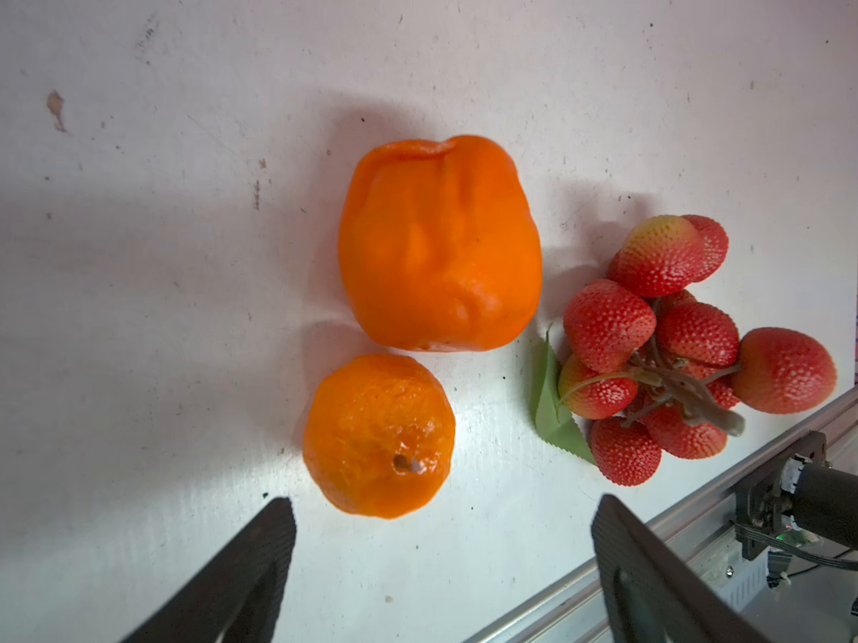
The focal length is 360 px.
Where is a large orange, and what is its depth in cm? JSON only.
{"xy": [440, 251], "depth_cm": 9.9}
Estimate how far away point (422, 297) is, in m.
0.103
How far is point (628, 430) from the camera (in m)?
0.209
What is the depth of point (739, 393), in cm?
17.8
